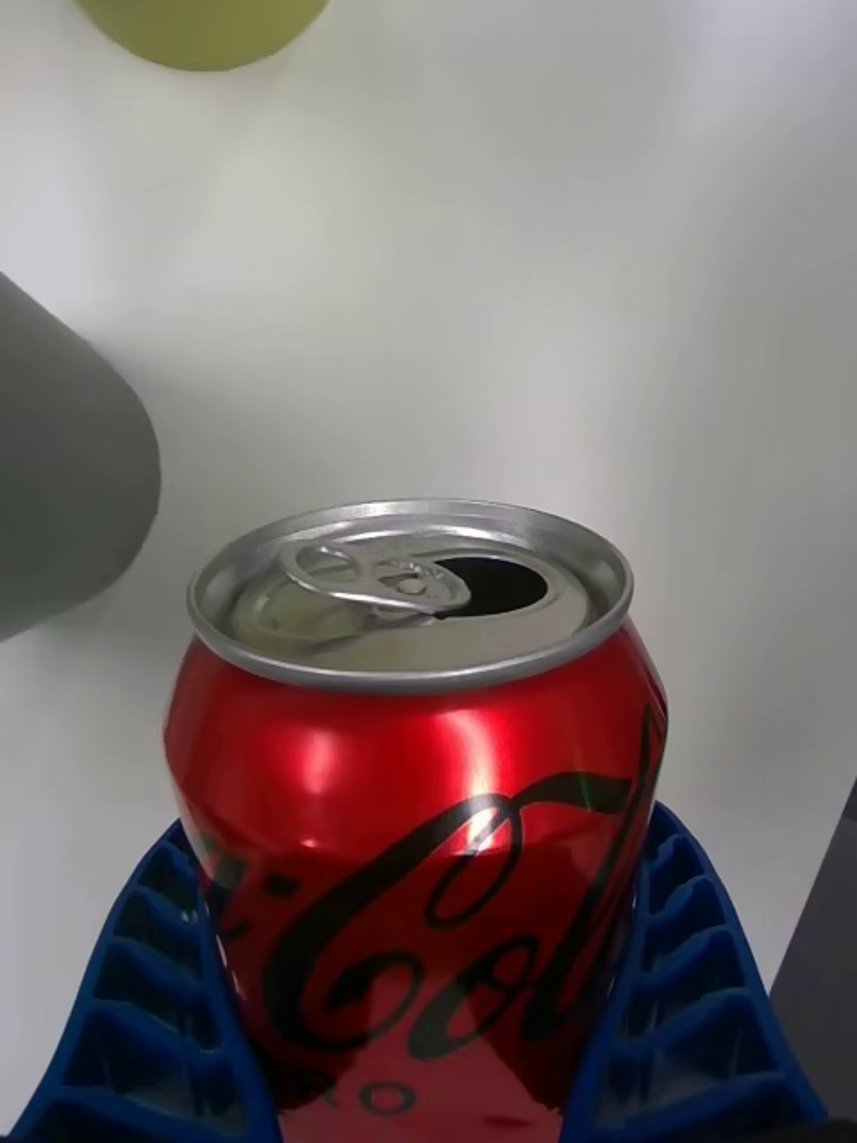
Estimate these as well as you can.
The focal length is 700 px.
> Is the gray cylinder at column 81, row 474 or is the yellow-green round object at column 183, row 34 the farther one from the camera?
yellow-green round object
